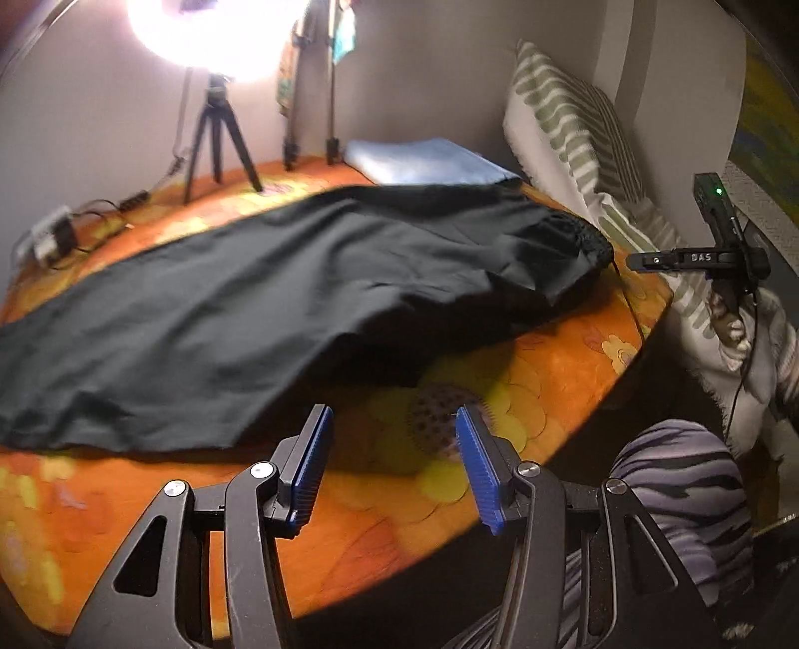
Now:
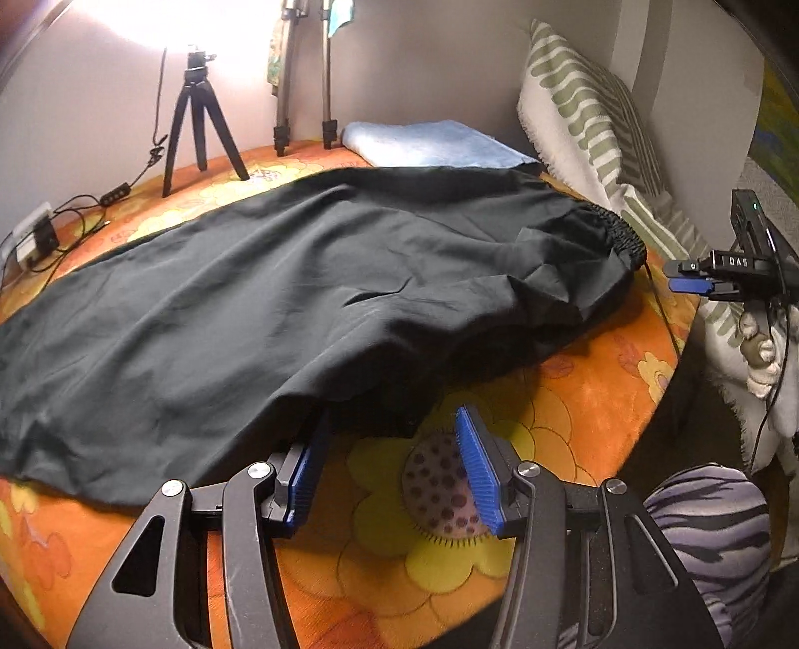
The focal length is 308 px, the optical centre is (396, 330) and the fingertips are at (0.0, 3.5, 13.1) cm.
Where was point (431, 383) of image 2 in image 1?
[427, 349]
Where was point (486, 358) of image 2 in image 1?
[471, 332]
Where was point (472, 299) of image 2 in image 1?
[459, 288]
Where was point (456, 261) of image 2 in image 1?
[446, 260]
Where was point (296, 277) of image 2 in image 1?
[319, 273]
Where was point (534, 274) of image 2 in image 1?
[507, 269]
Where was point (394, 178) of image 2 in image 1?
[394, 195]
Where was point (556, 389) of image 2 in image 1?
[528, 357]
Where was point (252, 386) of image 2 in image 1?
[293, 349]
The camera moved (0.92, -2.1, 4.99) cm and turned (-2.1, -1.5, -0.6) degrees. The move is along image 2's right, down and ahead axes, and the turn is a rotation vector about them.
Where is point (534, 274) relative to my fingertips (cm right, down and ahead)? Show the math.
Match in image 1: (507, 269)
Lens distortion: too large to triangulate
Depth by eye ≈ 18.2 cm
Right of the camera ≈ 8.9 cm
Down from the camera ≈ -3.6 cm
From the fingertips = (right, down, depth) − fingertips = (8.9, -3.6, 18.2) − (0.0, 3.5, 13.1) = (8.9, -7.1, 5.1) cm
Between the fingers? no
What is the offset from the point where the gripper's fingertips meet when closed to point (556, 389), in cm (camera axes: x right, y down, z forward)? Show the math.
Match in image 1: (528, 357)
Lens distortion: too large to triangulate
Depth by eye ≈ 15.5 cm
Right of the camera ≈ 9.1 cm
Down from the camera ≈ 3.3 cm
From the fingertips = (right, down, depth) − fingertips = (9.1, 3.3, 15.5) − (0.0, 3.5, 13.1) = (9.1, -0.2, 2.4) cm
Between the fingers? no
